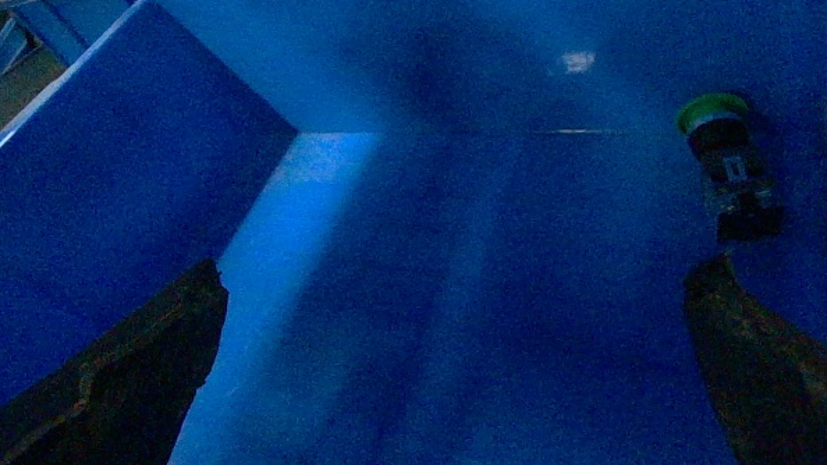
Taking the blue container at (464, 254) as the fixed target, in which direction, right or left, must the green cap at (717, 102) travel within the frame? left
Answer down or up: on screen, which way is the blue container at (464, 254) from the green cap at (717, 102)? down
